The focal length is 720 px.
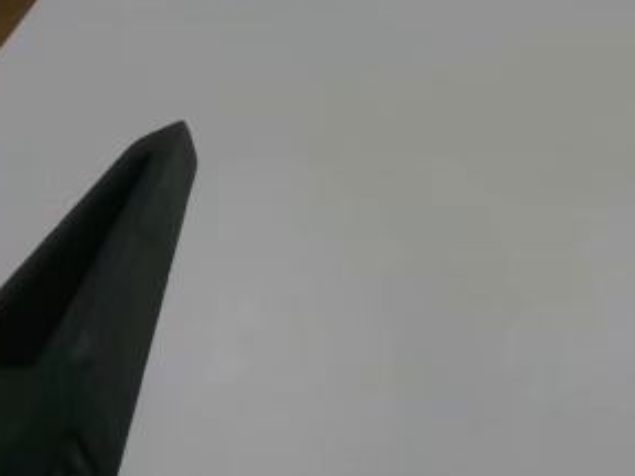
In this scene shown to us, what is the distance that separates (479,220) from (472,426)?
3.68 inches

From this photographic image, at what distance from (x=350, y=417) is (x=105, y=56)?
0.26 meters

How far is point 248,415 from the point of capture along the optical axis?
0.25 m

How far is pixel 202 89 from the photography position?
38.1cm

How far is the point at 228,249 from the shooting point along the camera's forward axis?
305 millimetres

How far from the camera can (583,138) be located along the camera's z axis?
1.062ft

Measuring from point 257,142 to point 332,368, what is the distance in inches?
5.17

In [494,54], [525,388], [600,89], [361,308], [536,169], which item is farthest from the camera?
[494,54]

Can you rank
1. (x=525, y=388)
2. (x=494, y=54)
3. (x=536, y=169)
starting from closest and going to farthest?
(x=525, y=388), (x=536, y=169), (x=494, y=54)

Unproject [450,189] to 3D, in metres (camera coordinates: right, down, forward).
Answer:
(0.059, -0.022, 0.312)

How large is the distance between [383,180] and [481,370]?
10.4 cm

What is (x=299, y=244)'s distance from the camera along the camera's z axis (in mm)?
301

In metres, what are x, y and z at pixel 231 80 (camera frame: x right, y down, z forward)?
(-0.045, -0.083, 0.383)

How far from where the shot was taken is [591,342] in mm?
253

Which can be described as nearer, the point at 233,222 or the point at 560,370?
the point at 560,370

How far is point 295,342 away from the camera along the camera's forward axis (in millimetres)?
270

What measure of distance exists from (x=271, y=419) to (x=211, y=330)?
0.04m

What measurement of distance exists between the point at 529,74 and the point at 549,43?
3.3 centimetres

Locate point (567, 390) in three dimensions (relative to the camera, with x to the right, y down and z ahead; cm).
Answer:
(8.6, 5.3, 24.2)

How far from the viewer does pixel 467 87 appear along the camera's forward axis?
14.15 inches

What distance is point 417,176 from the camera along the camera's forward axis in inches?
12.61

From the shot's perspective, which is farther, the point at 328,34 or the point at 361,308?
the point at 328,34

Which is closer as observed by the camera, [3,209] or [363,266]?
[363,266]
